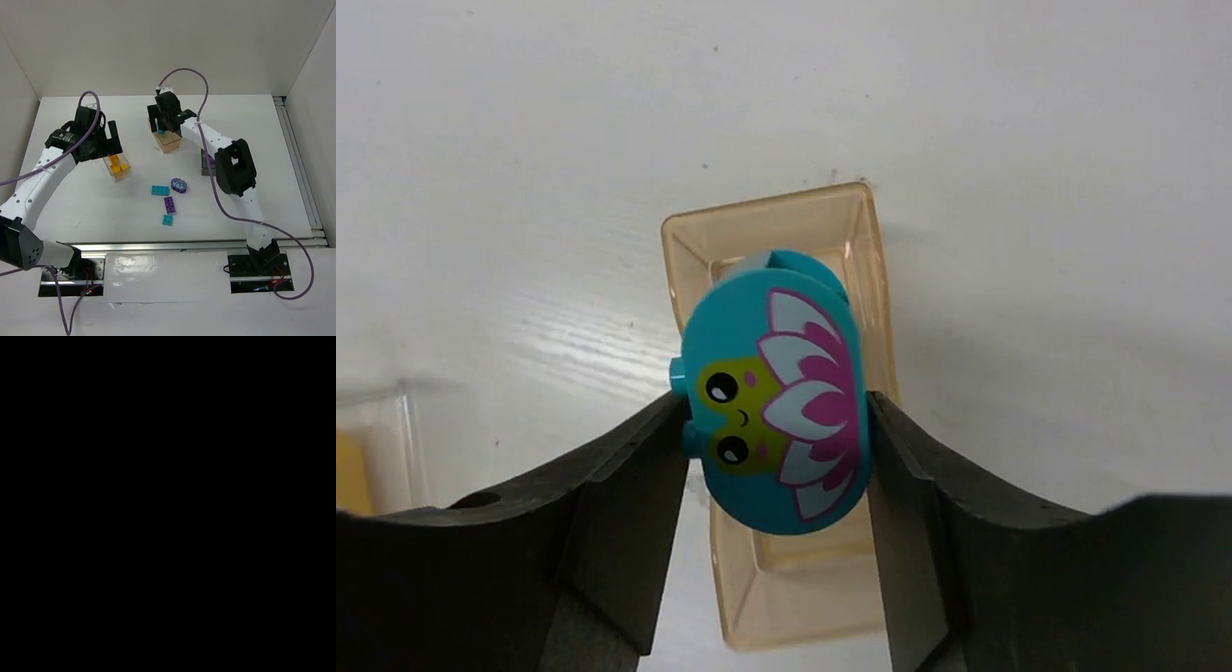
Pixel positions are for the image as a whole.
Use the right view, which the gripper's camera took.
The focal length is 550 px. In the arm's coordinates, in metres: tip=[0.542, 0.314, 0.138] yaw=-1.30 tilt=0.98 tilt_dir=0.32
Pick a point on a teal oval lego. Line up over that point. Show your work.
Teal oval lego: pixel (774, 448)
Going straight down, the gripper lands at: (774, 403)
Gap right in the picture ≈ 0.002 m
Gap up in the picture ≈ -0.010 m
Picture right, in the arm's axes = (cos(yaw), sin(yaw)) = (cos(-1.30), sin(-1.30)) = (0.267, -0.964)
Picture up, in the arm's axes = (-sin(yaw), cos(yaw)) = (0.964, 0.267)
Move = gap right * picture right + gap up * picture up = 0.002 * (0.267, -0.964) + (-0.010) * (0.964, 0.267) = (-0.009, -0.005) m
New position = tip + move = (0.542, 0.314) + (-0.009, -0.005) = (0.533, 0.309) m
Length of the move = sqrt((-0.009)^2 + (-0.005)^2) = 0.010 m
Lined up already (within 0.02 m)? 0.010 < 0.02, so yes
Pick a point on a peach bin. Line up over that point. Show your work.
Peach bin: pixel (798, 588)
Going straight down, the gripper lands at: (774, 403)
Gap right in the picture ≈ -0.001 m
Gap up in the picture ≈ -0.083 m
Picture right, in the arm's axes = (cos(yaw), sin(yaw)) = (cos(-1.30), sin(-1.30)) = (0.267, -0.964)
Picture up, in the arm's axes = (-sin(yaw), cos(yaw)) = (0.964, 0.267)
Move = gap right * picture right + gap up * picture up = -0.001 * (0.267, -0.964) + (-0.083) * (0.964, 0.267) = (-0.080, -0.021) m
New position = tip + move = (0.542, 0.314) + (-0.080, -0.021) = (0.462, 0.293) m
Length of the move = sqrt((-0.080)^2 + (-0.021)^2) = 0.083 m
Lined up already (within 0.02 m)? 0.083 >= 0.02, so no
